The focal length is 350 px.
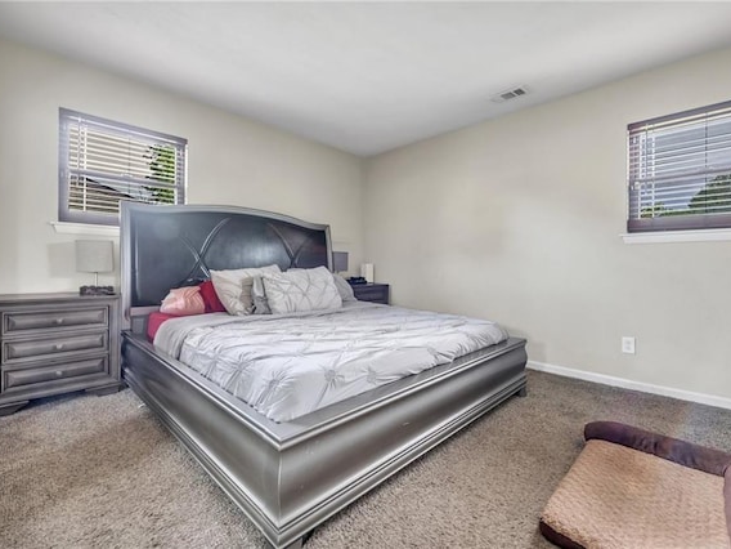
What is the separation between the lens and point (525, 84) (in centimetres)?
309

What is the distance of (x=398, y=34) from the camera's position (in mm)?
2409

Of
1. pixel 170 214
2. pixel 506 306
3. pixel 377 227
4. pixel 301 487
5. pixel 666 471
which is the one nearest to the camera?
pixel 301 487

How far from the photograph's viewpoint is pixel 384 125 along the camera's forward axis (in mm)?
3991

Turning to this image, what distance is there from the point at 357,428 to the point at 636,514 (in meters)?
1.11

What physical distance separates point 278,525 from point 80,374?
2.18 metres

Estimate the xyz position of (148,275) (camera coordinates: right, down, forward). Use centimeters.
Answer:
(-182, 1, 290)

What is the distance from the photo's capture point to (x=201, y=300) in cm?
284

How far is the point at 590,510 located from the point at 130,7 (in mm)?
3538

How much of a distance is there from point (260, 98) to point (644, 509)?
3.85 meters

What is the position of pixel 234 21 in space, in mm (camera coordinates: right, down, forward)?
(-853, -1643, 2262)

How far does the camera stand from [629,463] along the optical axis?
67.2 inches

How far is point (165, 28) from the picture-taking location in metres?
2.34

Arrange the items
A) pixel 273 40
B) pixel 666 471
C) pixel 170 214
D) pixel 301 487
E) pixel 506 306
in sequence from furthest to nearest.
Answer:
pixel 506 306, pixel 170 214, pixel 273 40, pixel 666 471, pixel 301 487

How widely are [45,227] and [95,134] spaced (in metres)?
0.87

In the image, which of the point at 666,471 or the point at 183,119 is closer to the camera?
the point at 666,471

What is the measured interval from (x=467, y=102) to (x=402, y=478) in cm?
325

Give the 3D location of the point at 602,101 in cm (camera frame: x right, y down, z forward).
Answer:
(205, -150, 311)

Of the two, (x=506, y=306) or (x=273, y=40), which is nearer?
(x=273, y=40)

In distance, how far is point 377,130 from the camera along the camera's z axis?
414 centimetres

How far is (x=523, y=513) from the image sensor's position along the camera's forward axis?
1.46m

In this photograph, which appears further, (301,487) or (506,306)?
(506,306)

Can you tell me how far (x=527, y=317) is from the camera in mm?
3563
